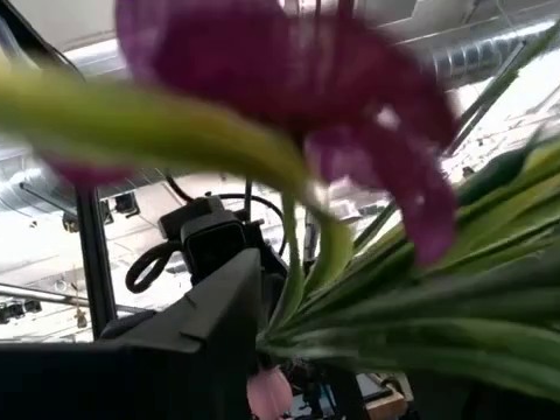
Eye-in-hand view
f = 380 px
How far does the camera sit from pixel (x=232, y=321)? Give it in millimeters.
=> It's roughly 76 mm from the lens.
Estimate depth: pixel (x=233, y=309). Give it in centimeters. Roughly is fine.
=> 8 cm or so.
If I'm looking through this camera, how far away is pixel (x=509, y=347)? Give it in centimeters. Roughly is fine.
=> Somewhere near 6 cm.
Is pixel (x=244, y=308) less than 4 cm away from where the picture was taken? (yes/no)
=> no
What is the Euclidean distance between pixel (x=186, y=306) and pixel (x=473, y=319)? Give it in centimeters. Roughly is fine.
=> roughly 5 cm
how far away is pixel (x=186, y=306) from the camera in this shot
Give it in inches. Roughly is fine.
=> It's about 3 in away.
